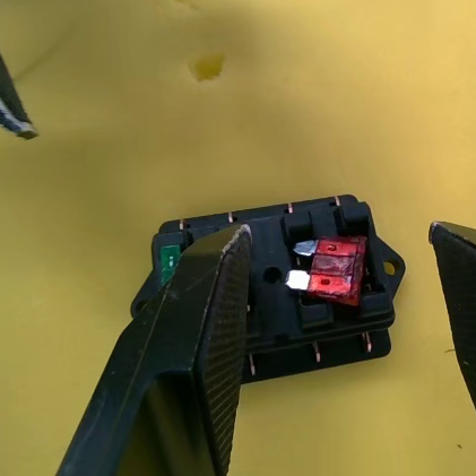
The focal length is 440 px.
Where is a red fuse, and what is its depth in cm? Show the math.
Location: (334, 280)
Edge pixels: (321, 298), (330, 237)
Apparent size = sqrt((330 - 321)^2 + (298 - 237)^2) = 62 px
Real size: about 1.6 cm
Distance = focal length * real size / apparent size = 440 * 1.6 / 62 = 11.4 cm
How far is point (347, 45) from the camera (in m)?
0.16
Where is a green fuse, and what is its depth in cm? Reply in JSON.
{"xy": [169, 252], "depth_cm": 12.0}
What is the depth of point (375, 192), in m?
0.14
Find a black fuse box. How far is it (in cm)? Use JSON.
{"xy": [299, 334], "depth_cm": 11.4}
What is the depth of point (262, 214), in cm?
13.6
